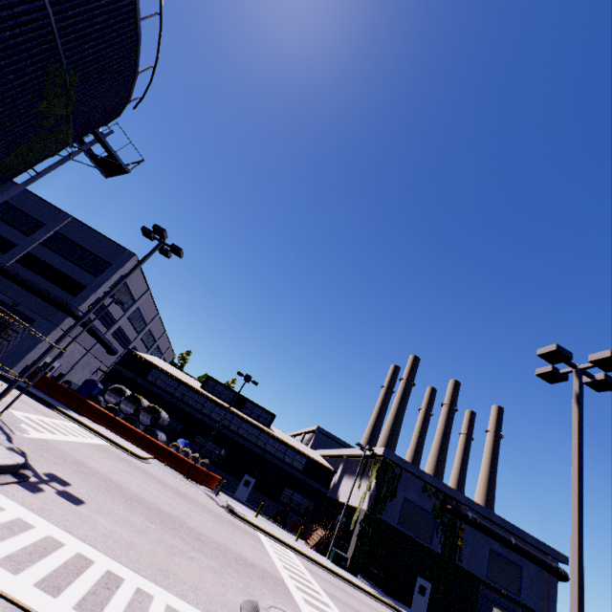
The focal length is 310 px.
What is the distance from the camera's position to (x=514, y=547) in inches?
1166

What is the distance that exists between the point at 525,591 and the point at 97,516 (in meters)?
40.9

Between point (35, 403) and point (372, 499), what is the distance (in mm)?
28634

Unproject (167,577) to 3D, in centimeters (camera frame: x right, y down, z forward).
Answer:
(-337, 662, 747)

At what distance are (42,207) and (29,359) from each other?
657 inches

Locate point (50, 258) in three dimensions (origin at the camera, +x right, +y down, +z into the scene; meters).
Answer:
(-25.78, -4.77, 30.84)

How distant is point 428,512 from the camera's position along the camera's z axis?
3059 centimetres

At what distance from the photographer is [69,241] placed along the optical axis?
105 feet

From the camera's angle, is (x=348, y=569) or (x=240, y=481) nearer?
(x=348, y=569)

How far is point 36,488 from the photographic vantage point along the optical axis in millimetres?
8078

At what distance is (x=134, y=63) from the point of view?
36.9 feet

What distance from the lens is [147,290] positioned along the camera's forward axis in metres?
40.0

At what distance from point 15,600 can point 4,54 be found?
443 inches

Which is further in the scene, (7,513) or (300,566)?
(300,566)

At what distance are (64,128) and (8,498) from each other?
1131 centimetres

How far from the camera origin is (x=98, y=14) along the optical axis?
8.85 meters

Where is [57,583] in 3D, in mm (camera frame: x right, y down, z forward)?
(-4093, 4582, 5047)

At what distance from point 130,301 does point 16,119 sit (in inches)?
1287

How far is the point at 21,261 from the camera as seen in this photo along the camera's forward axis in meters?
30.0

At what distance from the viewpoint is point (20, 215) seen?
32.0 meters

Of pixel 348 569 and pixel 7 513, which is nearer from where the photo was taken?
pixel 7 513

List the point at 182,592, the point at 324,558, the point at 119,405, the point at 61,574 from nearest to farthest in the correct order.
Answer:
the point at 61,574 < the point at 182,592 < the point at 324,558 < the point at 119,405

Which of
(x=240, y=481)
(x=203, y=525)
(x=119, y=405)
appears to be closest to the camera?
(x=203, y=525)
